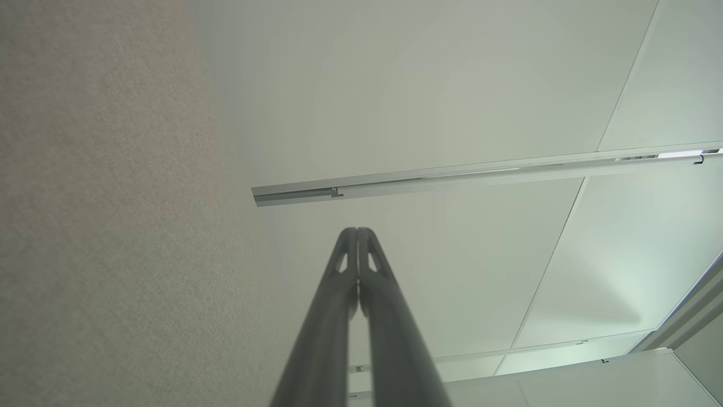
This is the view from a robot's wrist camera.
distance from camera to the point at [265, 97] in cm?
The camera is 59.9 cm from the point at [265, 97].
Tell me the distance from the viewpoint to the point at [370, 46]. In cm, please.
Its depth is about 57.4 cm.
Camera distance of the point at [491, 198] in cm?
Its depth is about 82.2 cm.
The point at [335, 108] — depth in cm?
That's 63.9 cm.
Report the depth value at the point at [432, 309]. In cm, please.
I'd estimate 107.1 cm.
The point at [551, 290] is how far from the camera in cm?
It's about 109.1 cm away.
How far is the point at [578, 220] from me, looking through this camera in cm?
Approximately 89.8 cm.
